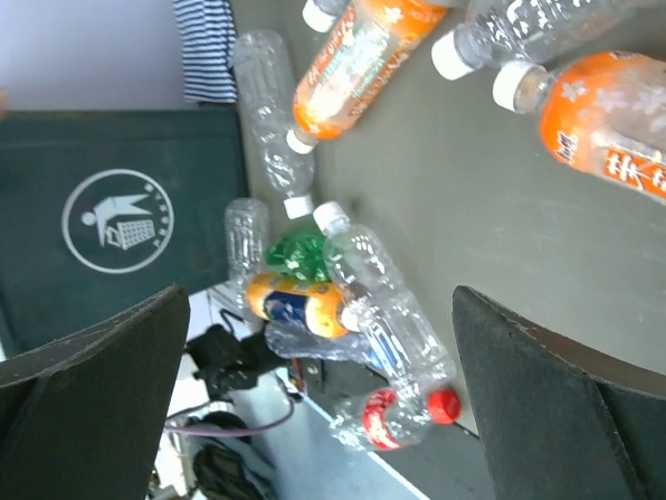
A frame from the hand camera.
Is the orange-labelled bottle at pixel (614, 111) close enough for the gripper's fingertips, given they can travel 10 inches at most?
Yes
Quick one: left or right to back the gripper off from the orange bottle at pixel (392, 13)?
left
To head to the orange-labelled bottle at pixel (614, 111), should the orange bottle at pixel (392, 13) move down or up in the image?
down
